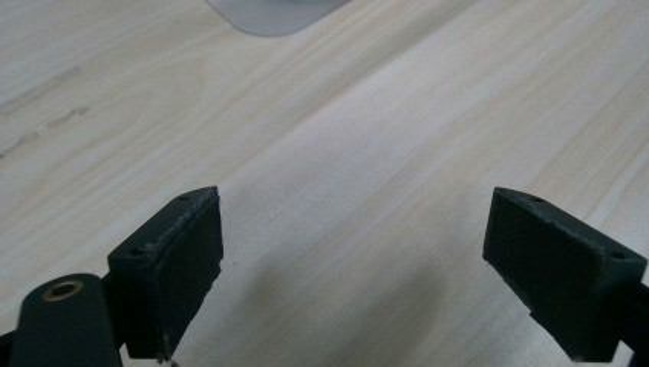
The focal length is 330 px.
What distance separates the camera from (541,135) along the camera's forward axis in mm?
142

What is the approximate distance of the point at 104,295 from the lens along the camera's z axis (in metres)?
0.060

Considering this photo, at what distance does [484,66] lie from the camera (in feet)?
0.522

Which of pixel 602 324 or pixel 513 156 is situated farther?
pixel 513 156

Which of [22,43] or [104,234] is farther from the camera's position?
[22,43]

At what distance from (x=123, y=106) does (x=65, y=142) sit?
0.029 meters

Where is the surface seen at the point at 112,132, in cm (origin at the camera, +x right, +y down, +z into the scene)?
(-9.5, -2.3, 14.8)

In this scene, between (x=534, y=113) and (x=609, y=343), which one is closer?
(x=609, y=343)

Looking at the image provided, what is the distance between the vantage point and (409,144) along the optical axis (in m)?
0.142

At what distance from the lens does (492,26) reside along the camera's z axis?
0.560 feet

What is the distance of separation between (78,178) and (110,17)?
0.099m

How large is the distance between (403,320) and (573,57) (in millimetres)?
151

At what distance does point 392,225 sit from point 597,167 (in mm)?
90

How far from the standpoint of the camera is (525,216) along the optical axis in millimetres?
81

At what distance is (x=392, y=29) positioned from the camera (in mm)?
171

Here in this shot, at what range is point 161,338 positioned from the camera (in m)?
0.066

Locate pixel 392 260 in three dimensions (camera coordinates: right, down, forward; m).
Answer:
(0.025, 0.028, 0.121)

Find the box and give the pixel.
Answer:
(273,14)
